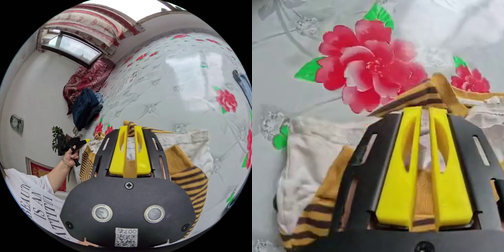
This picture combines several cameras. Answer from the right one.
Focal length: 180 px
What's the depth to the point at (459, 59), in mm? 243 mm.
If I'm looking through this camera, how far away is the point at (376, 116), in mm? 197 mm.
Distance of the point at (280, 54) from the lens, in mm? 192 mm.
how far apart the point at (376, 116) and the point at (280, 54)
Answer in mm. 134 mm.
